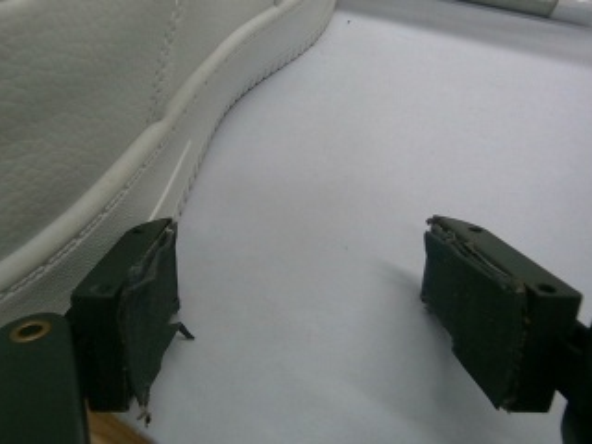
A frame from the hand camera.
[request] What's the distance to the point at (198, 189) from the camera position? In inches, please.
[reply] 5.2in
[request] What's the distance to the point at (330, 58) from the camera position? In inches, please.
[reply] 7.3in
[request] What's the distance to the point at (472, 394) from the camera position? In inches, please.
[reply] 3.7in
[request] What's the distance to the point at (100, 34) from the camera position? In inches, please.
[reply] 2.7in
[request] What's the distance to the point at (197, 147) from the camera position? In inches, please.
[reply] 4.9in
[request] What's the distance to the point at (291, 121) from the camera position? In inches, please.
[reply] 6.1in
